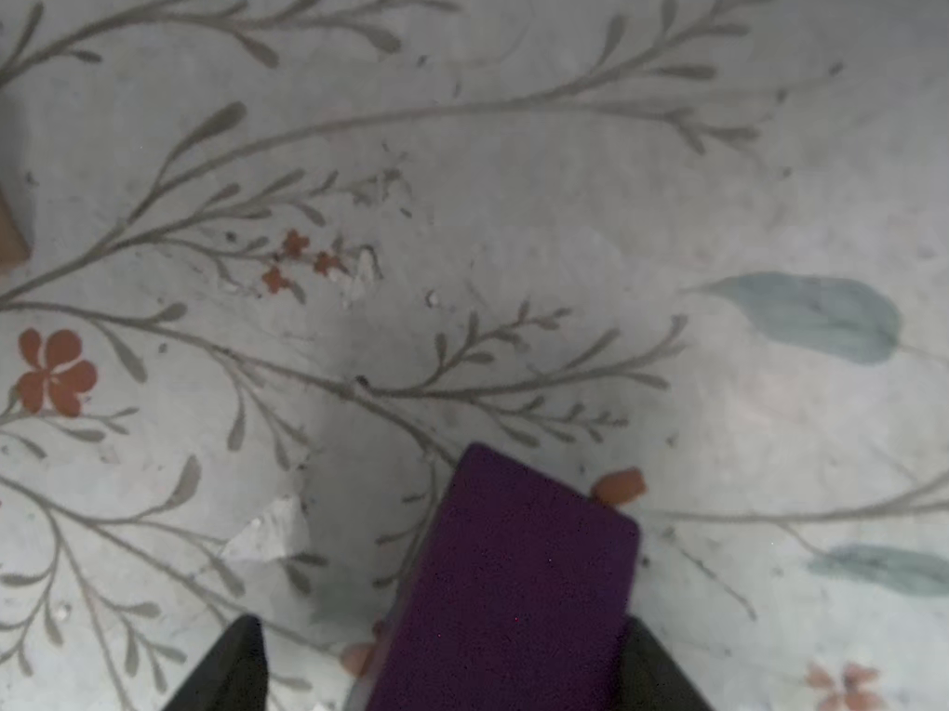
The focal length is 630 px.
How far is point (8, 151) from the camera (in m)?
0.098
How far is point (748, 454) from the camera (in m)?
0.090
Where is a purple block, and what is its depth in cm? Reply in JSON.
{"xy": [499, 650], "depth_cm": 8.1}
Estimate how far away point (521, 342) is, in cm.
9.2
